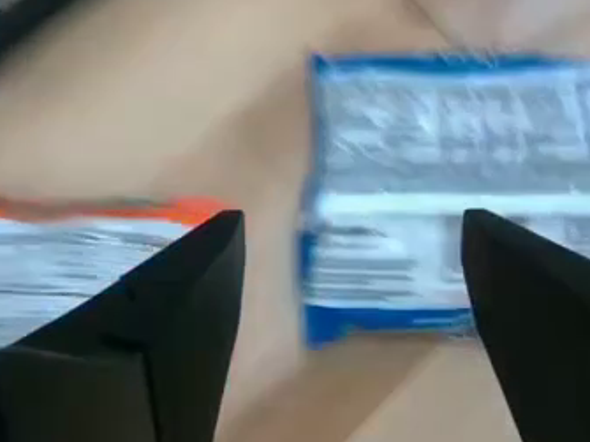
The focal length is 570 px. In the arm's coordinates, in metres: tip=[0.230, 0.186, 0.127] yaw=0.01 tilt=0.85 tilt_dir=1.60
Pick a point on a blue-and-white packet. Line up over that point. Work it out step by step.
Blue-and-white packet: pixel (471, 194)
Going straight down, the gripper lands at: (336, 337)
Gap right in the image ~ 0.048 m
Gap up in the image ~ 0.044 m
Image right, in the arm's axes = (cos(yaw), sin(yaw)) = (cos(0.01), sin(0.01)) = (1.000, 0.010)
Image up, in the arm's axes = (-sin(yaw), cos(yaw)) = (-0.010, 1.000)
Move = gap right * image right + gap up * image up = 0.048 * (1.000, 0.010) + 0.044 * (-0.010, 1.000) = (0.048, 0.044) m
New position = tip + move = (0.230, 0.186) + (0.048, 0.044) = (0.278, 0.230) m
Distance to move = sqrt(0.048**2 + 0.044**2) = 0.065 m
Lined up to begin with (within 0.02 m)? 0.065 >= 0.02, so no
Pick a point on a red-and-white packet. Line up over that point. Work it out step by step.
Red-and-white packet: pixel (22, 266)
Going straight down, the gripper lands at: (336, 337)
Gap right in the image ~ -0.118 m
Gap up in the image ~ 0.023 m
Image right, in the arm's axes = (cos(yaw), sin(yaw)) = (cos(0.01), sin(0.01)) = (1.000, 0.010)
Image up, in the arm's axes = (-sin(yaw), cos(yaw)) = (-0.010, 1.000)
Move = gap right * image right + gap up * image up = -0.118 * (1.000, 0.010) + 0.023 * (-0.010, 1.000) = (-0.118, 0.022) m
New position = tip + move = (0.230, 0.186) + (-0.118, 0.022) = (0.112, 0.208) m
Distance to move = sqrt((-0.118)**2 + 0.022**2) = 0.120 m
Lined up to begin with (within 0.02 m)? 0.120 >= 0.02, so no
